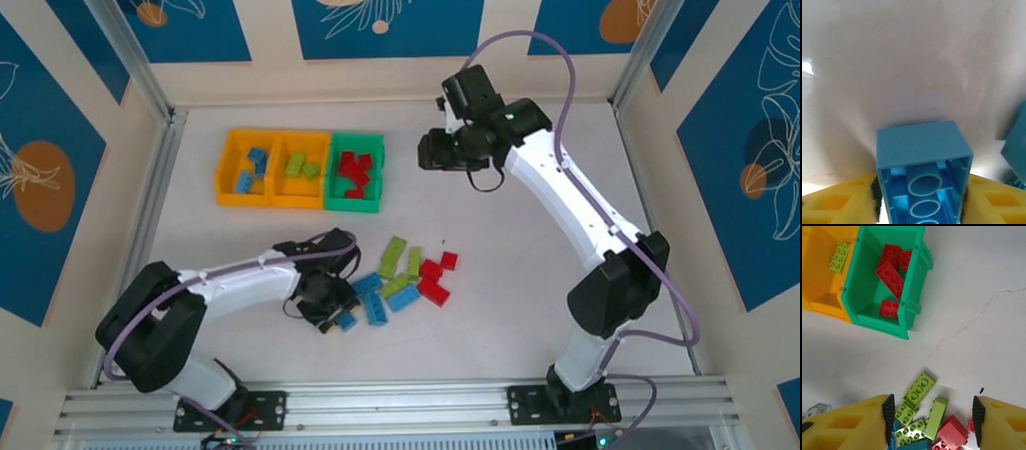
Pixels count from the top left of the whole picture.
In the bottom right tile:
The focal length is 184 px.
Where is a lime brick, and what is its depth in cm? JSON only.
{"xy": [839, 256], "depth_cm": 39.0}
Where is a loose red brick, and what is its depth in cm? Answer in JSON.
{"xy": [952, 431], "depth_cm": 29.4}
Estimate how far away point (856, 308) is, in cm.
34.1
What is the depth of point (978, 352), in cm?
32.0
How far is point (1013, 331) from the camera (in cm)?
30.6
